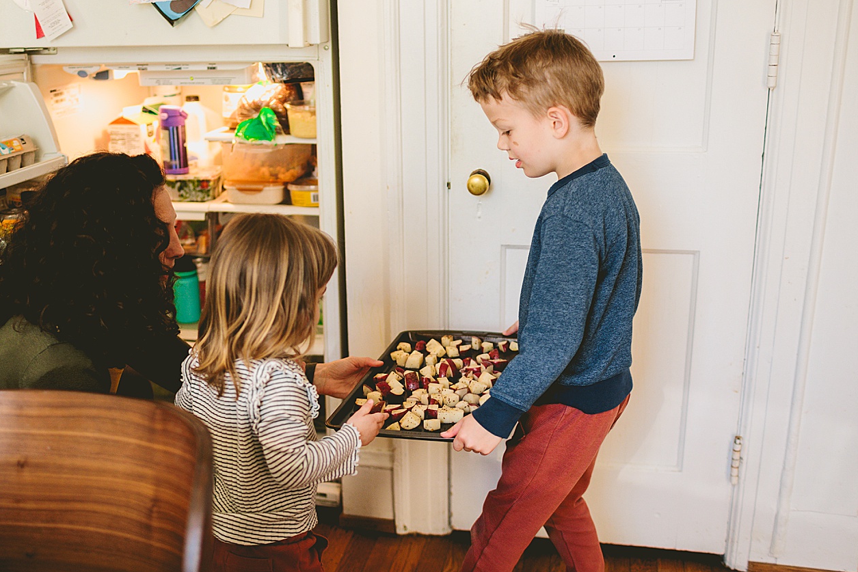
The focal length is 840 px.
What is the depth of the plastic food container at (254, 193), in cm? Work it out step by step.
Opposite edges: (227, 193), (284, 193)
Physical size ≈ 16.1 cm
Size in pixels = 284 - 227 = 57 px
Distance = focal length × physical size / size in pixels = 840 × 16.1 / 57 = 237.3 cm
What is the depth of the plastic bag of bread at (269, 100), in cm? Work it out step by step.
Opposite edges: (228, 121), (288, 121)
Physical size ≈ 16.3 cm
Size in pixels = 288 - 228 = 60 px
Distance = focal length × physical size / size in pixels = 840 × 16.3 / 60 = 228.2 cm
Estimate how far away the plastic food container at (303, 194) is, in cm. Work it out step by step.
Opposite edges: (287, 188), (318, 189)
Physical size ≈ 8.5 cm
Size in pixels = √((318 - 287)² + (189 - 188)²) = 31 px
Distance = focal length × physical size / size in pixels = 840 × 8.5 / 31 = 230.3 cm
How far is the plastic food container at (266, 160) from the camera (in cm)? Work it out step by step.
Opposite edges: (222, 162), (308, 162)
Physical size ≈ 24.1 cm
Size in pixels = 308 - 222 = 86 px
Distance = focal length × physical size / size in pixels = 840 × 24.1 / 86 = 235.4 cm
